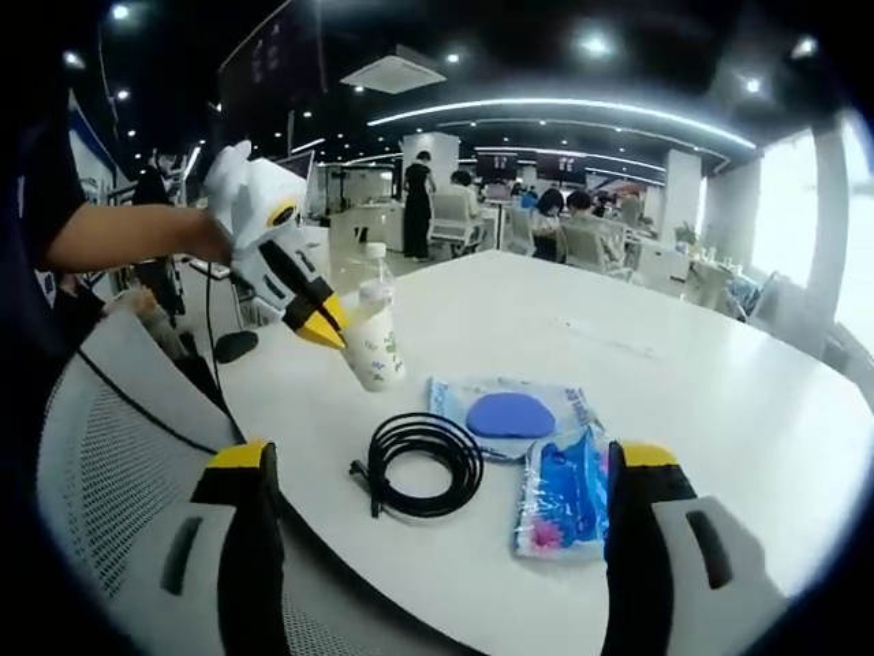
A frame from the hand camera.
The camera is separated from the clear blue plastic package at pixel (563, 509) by 21 cm.
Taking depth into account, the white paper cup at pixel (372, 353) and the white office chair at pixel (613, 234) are 223 cm apart.
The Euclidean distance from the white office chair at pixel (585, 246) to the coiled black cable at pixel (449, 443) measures 214 cm.
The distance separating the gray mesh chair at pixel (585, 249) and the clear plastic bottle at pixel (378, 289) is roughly 203 cm.
